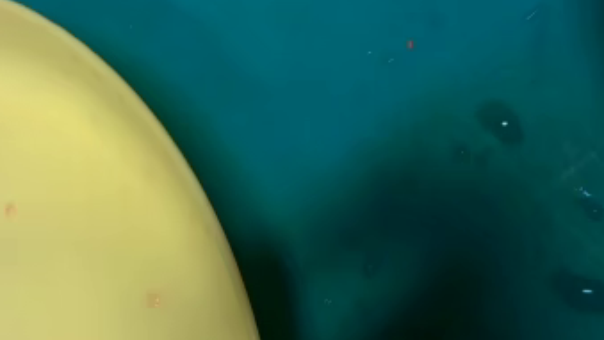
The distance from the camera to the point at (200, 292) is 11 centimetres.
Seen from the camera, the point at (150, 205) lies at a depth of 11 centimetres.
Relative to the camera, the point at (346, 123) sits at a depth of 11 centimetres.
